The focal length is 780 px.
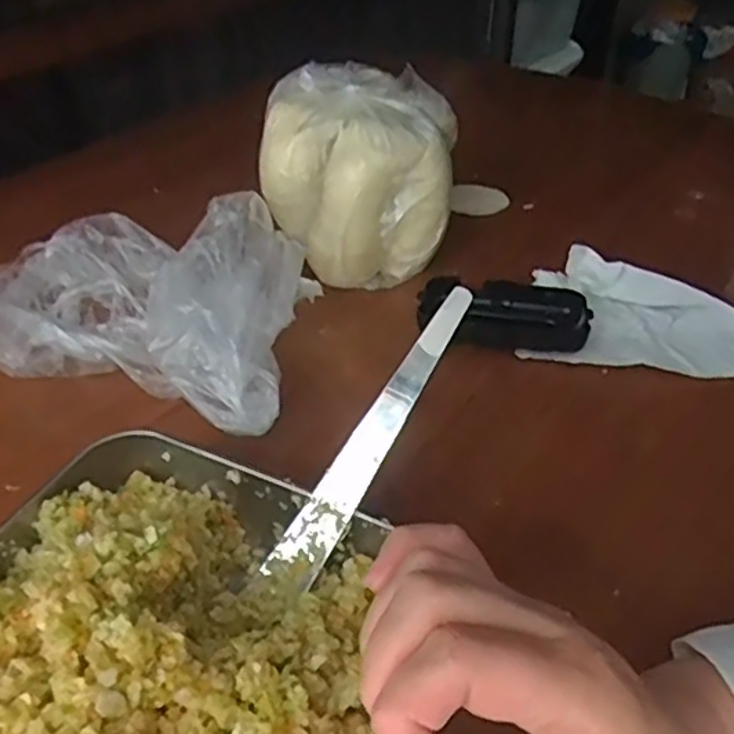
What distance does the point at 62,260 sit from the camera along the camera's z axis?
52.7cm

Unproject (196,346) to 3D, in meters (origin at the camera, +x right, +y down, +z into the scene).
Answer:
(-0.094, -0.011, 0.428)

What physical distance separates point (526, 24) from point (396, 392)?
1.526 meters

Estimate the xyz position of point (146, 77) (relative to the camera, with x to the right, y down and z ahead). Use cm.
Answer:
(-26.0, -34.1, 91.5)

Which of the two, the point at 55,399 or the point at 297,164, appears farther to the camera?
the point at 297,164

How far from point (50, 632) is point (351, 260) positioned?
0.339 meters

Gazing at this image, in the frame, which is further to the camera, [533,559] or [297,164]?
[297,164]

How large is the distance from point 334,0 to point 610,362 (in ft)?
3.069

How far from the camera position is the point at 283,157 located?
54.8 cm

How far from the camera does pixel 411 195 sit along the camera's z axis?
533mm

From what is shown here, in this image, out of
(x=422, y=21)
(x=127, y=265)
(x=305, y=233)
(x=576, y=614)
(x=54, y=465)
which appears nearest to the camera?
(x=576, y=614)

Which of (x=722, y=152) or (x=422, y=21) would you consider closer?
(x=722, y=152)

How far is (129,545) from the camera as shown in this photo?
12.37 inches

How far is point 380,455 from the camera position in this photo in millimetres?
352

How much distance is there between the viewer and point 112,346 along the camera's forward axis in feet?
1.502

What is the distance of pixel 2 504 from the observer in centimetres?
41.9

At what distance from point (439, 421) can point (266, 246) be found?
15.2 cm

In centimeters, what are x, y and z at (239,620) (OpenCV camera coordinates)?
(-5.6, 11.1, 34.0)

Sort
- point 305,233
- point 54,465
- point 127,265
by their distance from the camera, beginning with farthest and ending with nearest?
point 305,233
point 127,265
point 54,465

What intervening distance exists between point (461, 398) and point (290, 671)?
0.245m

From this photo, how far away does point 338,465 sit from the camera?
360mm

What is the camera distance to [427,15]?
131.0cm

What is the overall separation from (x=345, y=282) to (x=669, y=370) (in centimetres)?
23.1
